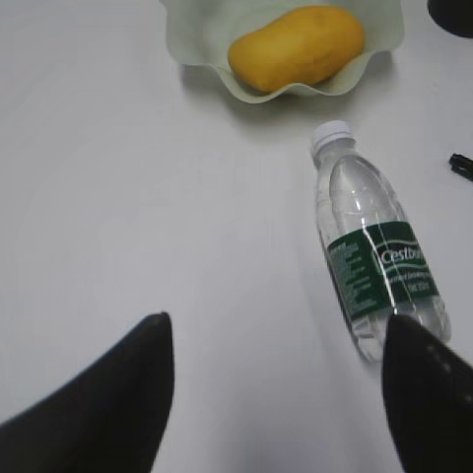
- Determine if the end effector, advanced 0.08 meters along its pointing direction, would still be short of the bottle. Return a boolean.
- true
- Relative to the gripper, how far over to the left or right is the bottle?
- 0.068 meters to the right
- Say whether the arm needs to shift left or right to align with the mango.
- right
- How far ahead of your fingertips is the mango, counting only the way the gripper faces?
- approx. 0.318 meters
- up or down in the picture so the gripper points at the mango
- up
